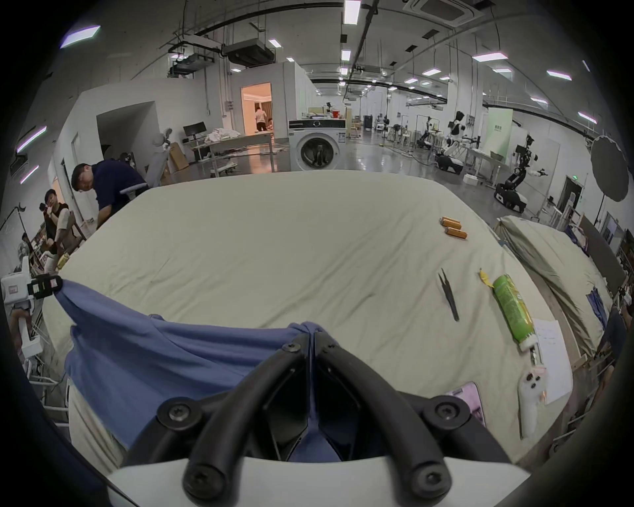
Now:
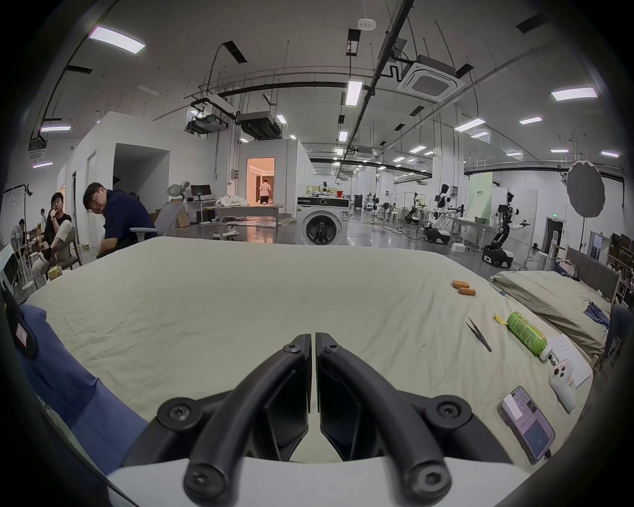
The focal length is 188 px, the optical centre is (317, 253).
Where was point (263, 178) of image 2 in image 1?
[258, 105]
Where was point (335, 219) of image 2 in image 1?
[332, 141]
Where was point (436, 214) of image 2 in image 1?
[449, 141]
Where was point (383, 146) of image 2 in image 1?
[393, 66]
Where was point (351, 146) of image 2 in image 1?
[356, 65]
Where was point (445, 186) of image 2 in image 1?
[460, 114]
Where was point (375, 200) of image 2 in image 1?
[386, 121]
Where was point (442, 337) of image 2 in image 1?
[398, 288]
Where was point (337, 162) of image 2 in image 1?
[342, 82]
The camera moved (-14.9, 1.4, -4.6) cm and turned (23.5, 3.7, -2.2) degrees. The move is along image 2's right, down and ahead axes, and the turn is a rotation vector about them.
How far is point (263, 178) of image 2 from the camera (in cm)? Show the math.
In image 1: (258, 105)
Lens distortion: too large to triangulate
Estimated depth ~ 732.0 cm
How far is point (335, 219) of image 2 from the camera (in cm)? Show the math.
In image 1: (332, 141)
Lens distortion: too large to triangulate
Estimated depth ~ 207.9 cm
